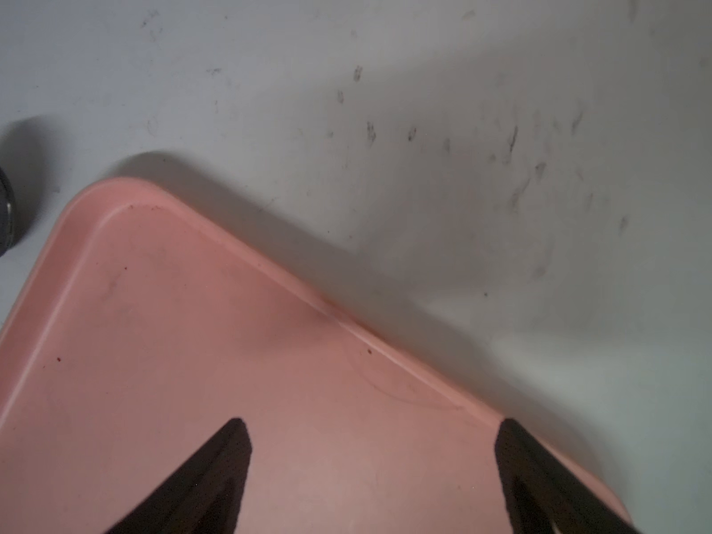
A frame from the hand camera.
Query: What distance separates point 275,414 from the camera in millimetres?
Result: Approximately 138 mm
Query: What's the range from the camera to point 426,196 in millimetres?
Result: Approximately 128 mm
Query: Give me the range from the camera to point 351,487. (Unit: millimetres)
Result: Approximately 136 mm
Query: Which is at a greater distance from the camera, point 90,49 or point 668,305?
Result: Point 90,49
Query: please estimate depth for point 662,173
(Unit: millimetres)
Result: Approximately 117 mm
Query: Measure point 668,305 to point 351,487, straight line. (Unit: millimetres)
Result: Approximately 154 mm
